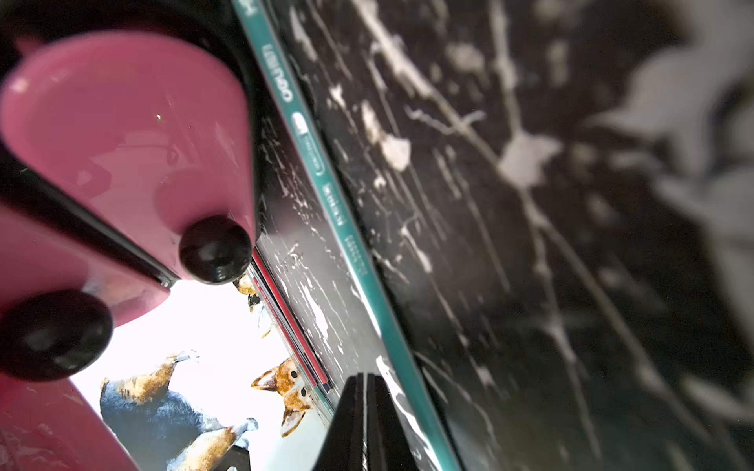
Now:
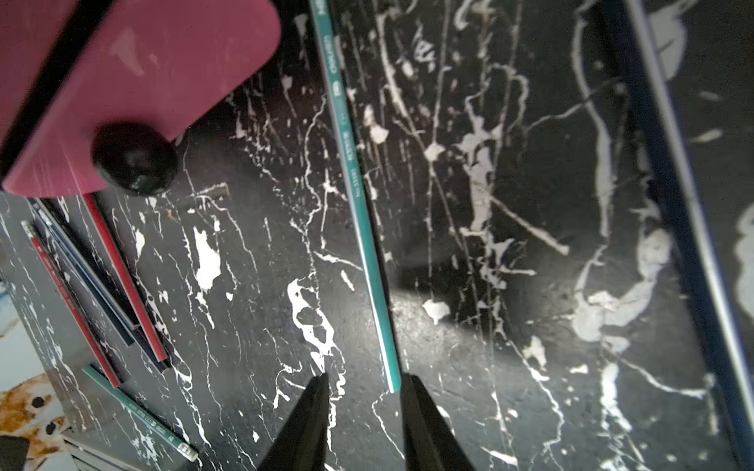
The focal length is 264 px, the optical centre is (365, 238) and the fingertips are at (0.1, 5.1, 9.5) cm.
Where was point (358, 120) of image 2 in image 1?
[360, 138]
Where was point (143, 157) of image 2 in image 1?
[215, 249]
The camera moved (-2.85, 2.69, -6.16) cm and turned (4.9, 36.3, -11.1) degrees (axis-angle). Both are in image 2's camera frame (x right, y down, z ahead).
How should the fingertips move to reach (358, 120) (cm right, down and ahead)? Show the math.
In image 1: (360, 138)
Lens distortion: small
Without the rotation = (360, 138) rotated by (-4.9, -36.3, 11.1) degrees = (192, 127)
Disparity in x = 192 - 358 = -166 px
Pixels from centre = 192 - 365 = -173 px
Depth = (focal length * move right - pixels from centre * move ahead) / disparity = (264 * (-2.85) - (-173) * (-6.16)) / (-166) = (-752.4 - 1065.68) / (-166) = -1818.08 / (-166) = 11.0 cm
Right of the camera ≈ -0.3 cm
Down from the camera ≈ -4.6 cm
From the fingertips = (right, down, depth) - fingertips = (-0.3, -4.6, 11.0) - (0.1, 5.1, 9.5) = (-0.4, -9.7, 1.5) cm
Would the fingertips close on that exact spot? no
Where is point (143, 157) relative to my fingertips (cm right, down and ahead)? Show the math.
In image 1: (215, 249)
Lens distortion: small
Without the rotation = (215, 249) rotated by (-4.9, -36.3, 11.1) degrees = (-227, 206)
Disparity in x = -227 - 143 = -370 px
Pixels from centre = -227 - 365 = -592 px
Depth = (focal length * move right - pixels from centre * move ahead) / disparity = (264 * (-2.85) - (-592) * (-6.16)) / (-370) = (-752.4 - 3646.72) / (-370) = -4399.12 / (-370) = 11.9 cm
Right of the camera ≈ -10.0 cm
Down from the camera ≈ -3.4 cm
From the fingertips = (right, down, depth) - fingertips = (-10.0, -3.4, 11.9) - (0.1, 5.1, 9.5) = (-10.1, -8.5, 2.4) cm
Would the fingertips close on that exact spot? no
